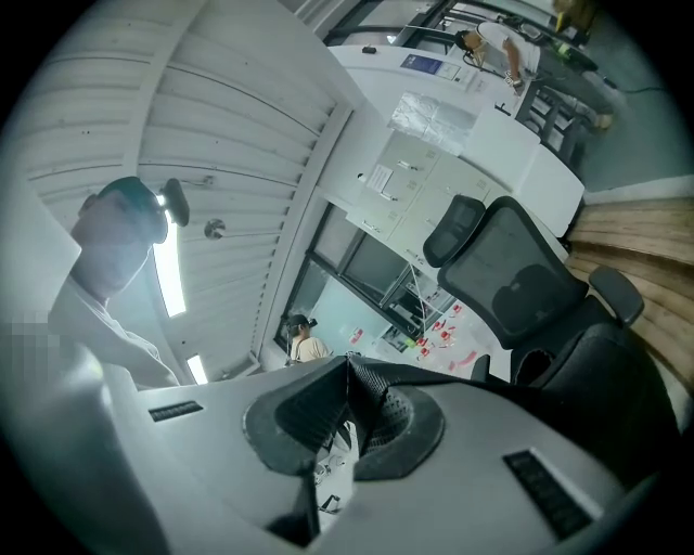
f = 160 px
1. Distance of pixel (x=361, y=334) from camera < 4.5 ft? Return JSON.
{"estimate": false}
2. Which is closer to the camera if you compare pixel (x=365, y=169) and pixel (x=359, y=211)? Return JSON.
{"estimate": "pixel (x=359, y=211)"}
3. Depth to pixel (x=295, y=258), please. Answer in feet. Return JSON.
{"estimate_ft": 8.5}
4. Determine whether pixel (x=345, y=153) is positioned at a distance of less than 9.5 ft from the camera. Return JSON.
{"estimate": true}
